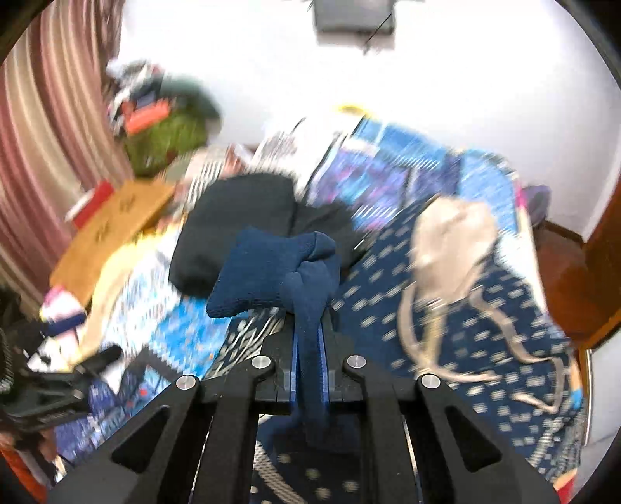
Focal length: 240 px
between the surface at (x=167, y=277) and the surface at (x=240, y=326) which is further from camera
The surface at (x=167, y=277)
I want the one farther from the camera, the surface at (x=202, y=171) or the surface at (x=325, y=373).
The surface at (x=202, y=171)
How much distance separates the camera from the surface at (x=403, y=215) (centimeters)? A rough figure will do.
~32 cm
What distance separates the surface at (x=325, y=373) from the surface at (x=202, y=171) (centimeters)? A rough figure will do.
~99 cm
Estimate depth: the surface at (x=115, y=282). Answer in centimeters. A rough figure will do.
~33 cm
In this picture, how far from the camera is the surface at (x=453, y=120) (centimeters)? A rough figure will do.
~96 cm
Estimate the true distance between the surface at (x=453, y=120) and the surface at (x=403, y=215). Answer in centimeters. A rough figure will do.
~115 cm
